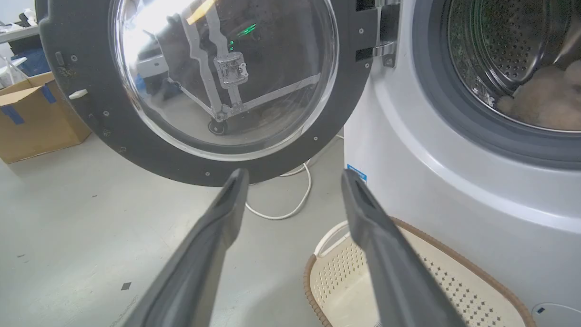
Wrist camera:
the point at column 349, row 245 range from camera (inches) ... 18.9
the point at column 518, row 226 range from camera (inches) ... 13.1
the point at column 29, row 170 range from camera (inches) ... 48.0
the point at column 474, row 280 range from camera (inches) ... 14.5
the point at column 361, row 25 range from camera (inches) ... 14.1
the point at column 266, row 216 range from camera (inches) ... 28.5
